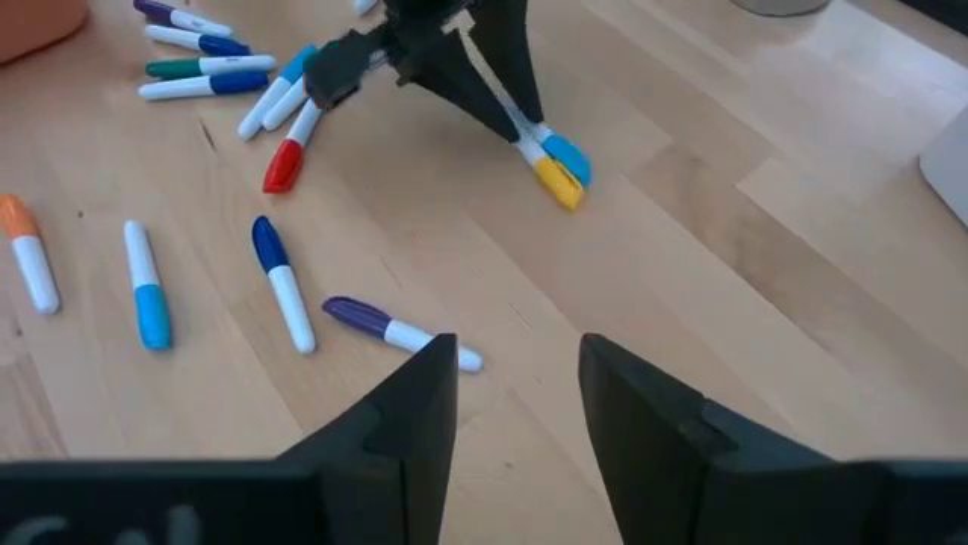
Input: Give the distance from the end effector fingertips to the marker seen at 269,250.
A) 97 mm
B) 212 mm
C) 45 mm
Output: B) 212 mm
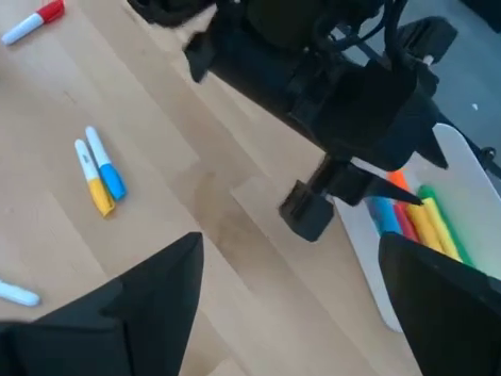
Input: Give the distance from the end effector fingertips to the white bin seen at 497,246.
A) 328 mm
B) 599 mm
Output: A) 328 mm
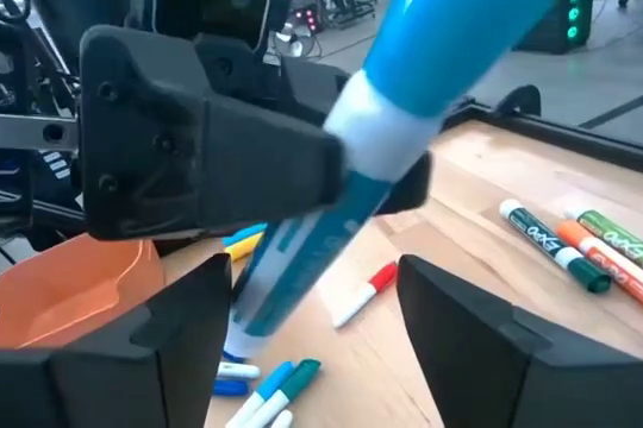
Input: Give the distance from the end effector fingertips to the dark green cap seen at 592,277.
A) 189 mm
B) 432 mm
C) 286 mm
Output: C) 286 mm
